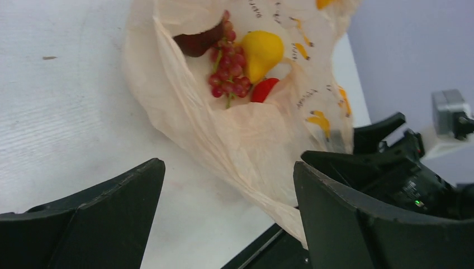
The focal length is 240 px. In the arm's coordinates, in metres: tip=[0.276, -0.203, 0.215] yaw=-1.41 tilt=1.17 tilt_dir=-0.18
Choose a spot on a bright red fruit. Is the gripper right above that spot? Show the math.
Bright red fruit: at (264, 89)
Going straight down, the gripper lands at: (133, 170)
Offset right in the image: about 0.176 m
Offset up in the image: about 0.131 m
Image right, in the arm's axes = (cos(yaw), sin(yaw)) = (cos(-1.41), sin(-1.41)) = (0.160, -0.987)
Image up, in the arm's axes = (-sin(yaw), cos(yaw)) = (0.987, 0.160)
Move = offset right * image right + offset up * image up = 0.176 * (0.160, -0.987) + 0.131 * (0.987, 0.160) = (0.157, -0.153) m
New position = tip + move = (0.276, -0.203) + (0.157, -0.153) = (0.433, -0.356) m
Length of the move = sqrt(0.157^2 + (-0.153)^2) = 0.219 m
Lined up (within 0.02 m)? 0.219 >= 0.02, so no
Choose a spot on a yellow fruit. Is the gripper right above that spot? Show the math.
Yellow fruit: at (261, 51)
Going straight down, the gripper lands at: (133, 170)
Offset right in the image: about 0.145 m
Offset up in the image: about 0.174 m
Image right, in the arm's axes = (cos(yaw), sin(yaw)) = (cos(-1.41), sin(-1.41)) = (0.160, -0.987)
Image up, in the arm's axes = (-sin(yaw), cos(yaw)) = (0.987, 0.160)
Move = offset right * image right + offset up * image up = 0.145 * (0.160, -0.987) + 0.174 * (0.987, 0.160) = (0.195, -0.115) m
New position = tip + move = (0.276, -0.203) + (0.195, -0.115) = (0.471, -0.318) m
Length of the move = sqrt(0.195^2 + (-0.115)^2) = 0.226 m
Lined up (within 0.02 m)? 0.226 >= 0.02, so no
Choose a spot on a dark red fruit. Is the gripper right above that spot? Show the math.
Dark red fruit: at (195, 42)
Going straight down, the gripper lands at: (133, 170)
Offset right in the image: about 0.054 m
Offset up in the image: about 0.174 m
Image right, in the arm's axes = (cos(yaw), sin(yaw)) = (cos(-1.41), sin(-1.41)) = (0.160, -0.987)
Image up, in the arm's axes = (-sin(yaw), cos(yaw)) = (0.987, 0.160)
Move = offset right * image right + offset up * image up = 0.054 * (0.160, -0.987) + 0.174 * (0.987, 0.160) = (0.180, -0.025) m
New position = tip + move = (0.276, -0.203) + (0.180, -0.025) = (0.456, -0.228) m
Length of the move = sqrt(0.180^2 + (-0.025)^2) = 0.182 m
Lined up (within 0.02 m)? 0.182 >= 0.02, so no
